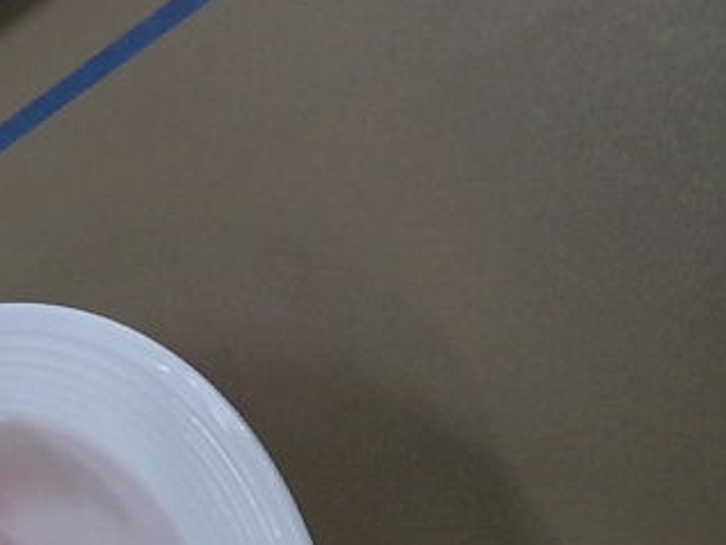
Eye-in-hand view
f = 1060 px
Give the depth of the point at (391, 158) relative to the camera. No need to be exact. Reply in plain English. Somewhere near 0.29 m.
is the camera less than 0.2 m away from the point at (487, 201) No.
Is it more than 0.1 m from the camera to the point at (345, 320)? Yes.
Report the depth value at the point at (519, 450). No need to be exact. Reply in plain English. Its depth is about 0.25 m.
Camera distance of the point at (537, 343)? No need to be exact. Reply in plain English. Looks like 0.26 m.
